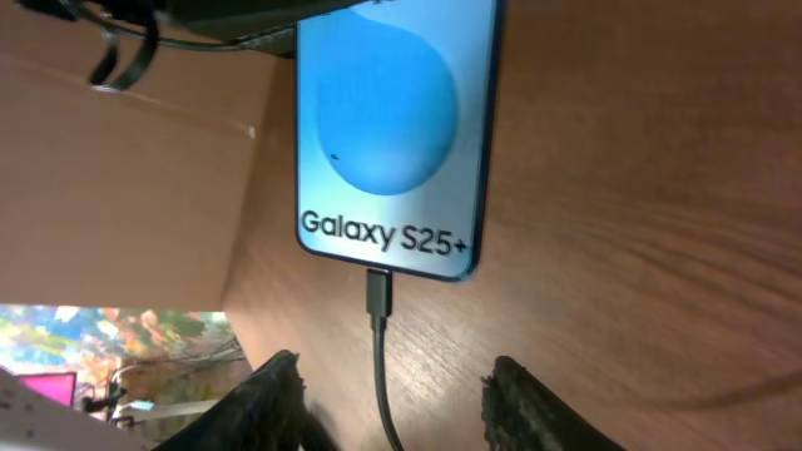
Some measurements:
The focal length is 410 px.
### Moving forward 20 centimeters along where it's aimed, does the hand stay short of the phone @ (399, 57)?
no

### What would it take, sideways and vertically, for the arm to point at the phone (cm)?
Roughly 0.0 centimeters right and 6.6 centimeters up.

